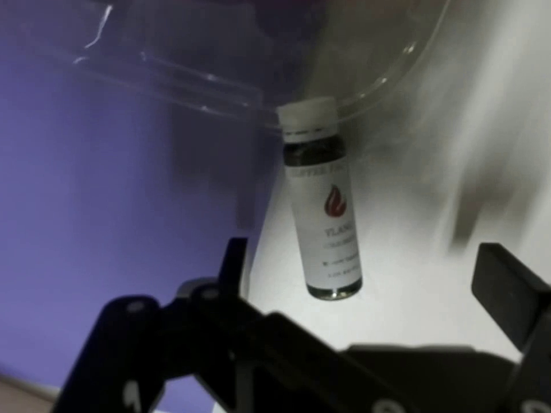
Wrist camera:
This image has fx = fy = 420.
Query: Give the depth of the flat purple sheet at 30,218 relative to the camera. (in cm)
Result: The camera sees the flat purple sheet at 30,218 at a depth of 19 centimetres.
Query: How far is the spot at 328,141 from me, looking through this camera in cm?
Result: Measured from the camera, the spot at 328,141 is 15 centimetres away.
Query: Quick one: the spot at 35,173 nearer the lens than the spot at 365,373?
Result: no
